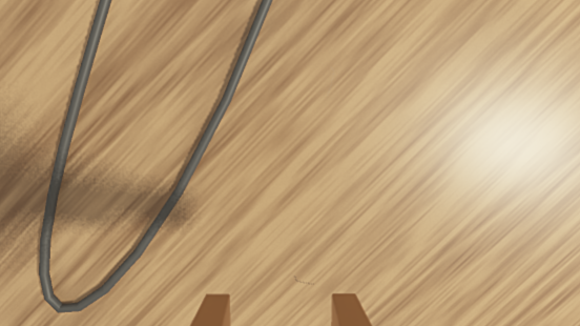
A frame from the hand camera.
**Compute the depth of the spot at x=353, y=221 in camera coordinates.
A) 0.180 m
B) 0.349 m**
A) 0.180 m

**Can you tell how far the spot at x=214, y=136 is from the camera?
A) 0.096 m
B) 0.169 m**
B) 0.169 m

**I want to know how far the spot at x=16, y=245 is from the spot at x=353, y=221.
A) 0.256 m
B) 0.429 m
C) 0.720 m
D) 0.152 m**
D) 0.152 m

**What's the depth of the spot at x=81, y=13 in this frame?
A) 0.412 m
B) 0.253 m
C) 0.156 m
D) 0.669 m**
C) 0.156 m

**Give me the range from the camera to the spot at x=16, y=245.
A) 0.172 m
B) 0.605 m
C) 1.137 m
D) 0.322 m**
A) 0.172 m

